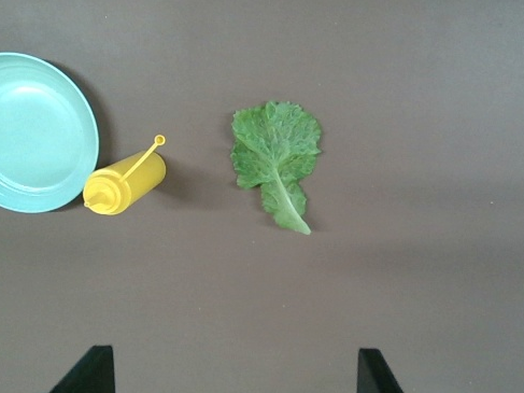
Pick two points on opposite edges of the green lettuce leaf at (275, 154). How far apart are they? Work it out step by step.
True size ≈ 13.9 cm
Edge pixels: (272, 213), (278, 103)
Size in the image = sqrt((278 - 272)^2 + (213 - 103)^2) = 110 px
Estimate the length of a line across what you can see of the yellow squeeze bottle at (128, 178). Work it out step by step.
True size ≈ 4.3 cm
Edge pixels: (119, 162), (140, 197)
Size in the image = sqrt((140 - 119)^2 + (197 - 162)^2) = 41 px
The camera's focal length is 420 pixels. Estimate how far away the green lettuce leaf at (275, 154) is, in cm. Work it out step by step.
Depth = focal length * true size / size in the image = 420 * 13.9 / 110 = 53.1 cm
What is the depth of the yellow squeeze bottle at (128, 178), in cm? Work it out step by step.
Depth = focal length * true size / size in the image = 420 * 4.3 / 41 = 44.0 cm
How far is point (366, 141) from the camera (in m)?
0.529
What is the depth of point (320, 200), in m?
0.551
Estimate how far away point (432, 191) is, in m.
0.543
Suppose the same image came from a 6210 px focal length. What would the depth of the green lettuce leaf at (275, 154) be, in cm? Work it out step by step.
Depth = focal length * true size / size in the image = 6210 * 13.9 / 110 = 784.7 cm
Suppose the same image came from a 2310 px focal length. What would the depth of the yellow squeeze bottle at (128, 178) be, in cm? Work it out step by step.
Depth = focal length * true size / size in the image = 2310 * 4.3 / 41 = 242.3 cm
